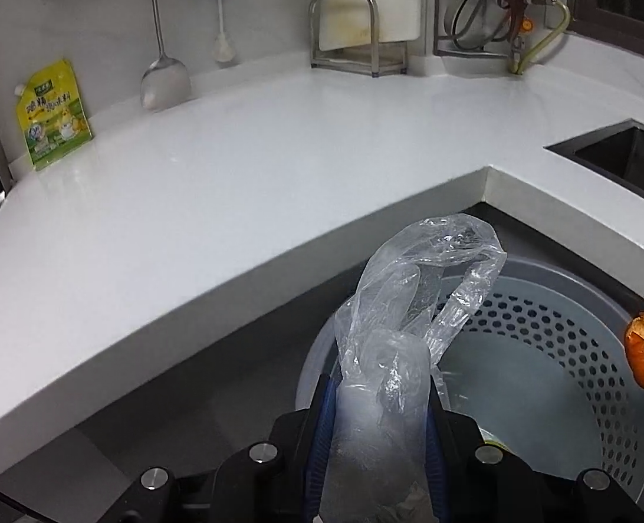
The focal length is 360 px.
Operator: Is the bin at (612, 372) or is the spot at (167, 351) the farther one from the camera?
Robot: the bin at (612, 372)
Operator: Is the spot at (253, 48) or is the L-shaped white counter at (235, 195) the farther one from the camera?
Robot: the spot at (253, 48)
Operator: Is the spot at (532, 140) or is the spot at (203, 5) the farther one from the camera?
Robot: the spot at (203, 5)
Operator: Is the spot at (442, 441) or is the spot at (246, 162) the farther one from the camera?
Robot: the spot at (246, 162)
Operator: What's the distance between the bin at (612, 372) and the L-shaped white counter at (235, 195) (centimetres)? No need to be exact.
Robot: 34 cm
Operator: i need the depth for the spot at (135, 394)
Use centimetres. No need to be exact.
Robot: 20 cm
